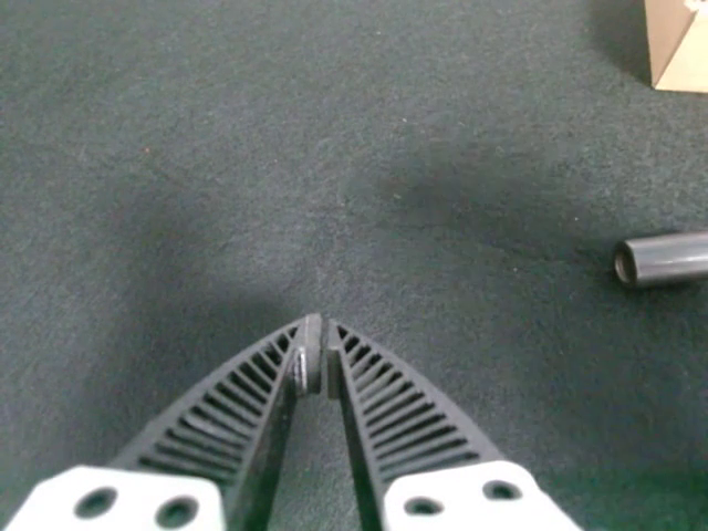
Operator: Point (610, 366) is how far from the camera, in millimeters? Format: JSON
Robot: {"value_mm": 172}
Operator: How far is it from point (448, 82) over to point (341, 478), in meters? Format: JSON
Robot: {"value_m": 0.183}
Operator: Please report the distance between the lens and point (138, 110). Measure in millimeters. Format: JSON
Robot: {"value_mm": 258}
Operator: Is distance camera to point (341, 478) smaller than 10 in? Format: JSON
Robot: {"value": true}
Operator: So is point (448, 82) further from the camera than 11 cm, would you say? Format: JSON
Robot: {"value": true}
